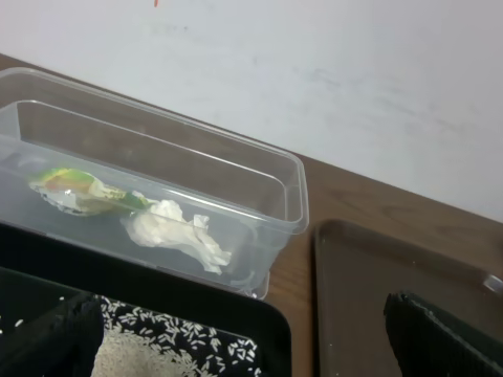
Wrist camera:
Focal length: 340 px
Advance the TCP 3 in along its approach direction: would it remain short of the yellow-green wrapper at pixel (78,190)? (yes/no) Yes
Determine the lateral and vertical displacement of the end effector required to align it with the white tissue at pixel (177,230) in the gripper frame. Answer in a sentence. The sideways and vertical offset from the gripper's axis to the white tissue at pixel (177,230) is 2.3 in to the left and 3.7 in down.
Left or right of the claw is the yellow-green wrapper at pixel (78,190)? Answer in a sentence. Measured against the claw, the yellow-green wrapper at pixel (78,190) lies left.
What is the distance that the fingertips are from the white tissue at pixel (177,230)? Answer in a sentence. The white tissue at pixel (177,230) is located 8.5 in from the end effector's fingertips.
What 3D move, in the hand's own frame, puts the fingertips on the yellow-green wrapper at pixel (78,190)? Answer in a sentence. In the end effector's frame, the offset from the fingertips to the yellow-green wrapper at pixel (78,190) is 5.4 in to the left, 2.1 in down and 7.3 in forward.
